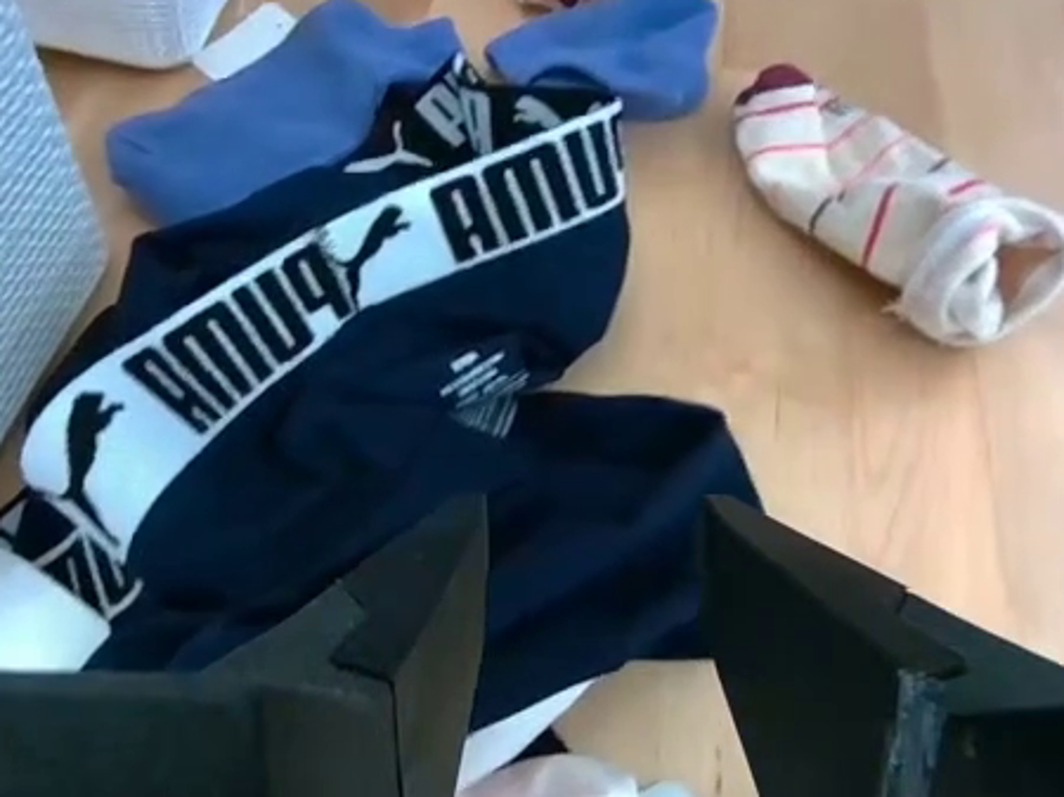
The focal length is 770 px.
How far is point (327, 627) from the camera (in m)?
0.067
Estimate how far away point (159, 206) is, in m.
0.284
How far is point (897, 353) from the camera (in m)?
0.262
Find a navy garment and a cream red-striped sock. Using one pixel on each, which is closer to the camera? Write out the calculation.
Navy garment: pixel (289, 393), depth ≈ 19.2 cm
Cream red-striped sock: pixel (956, 240), depth ≈ 23.6 cm
Compare the depths: 19.2 < 23.6
Closer: navy garment
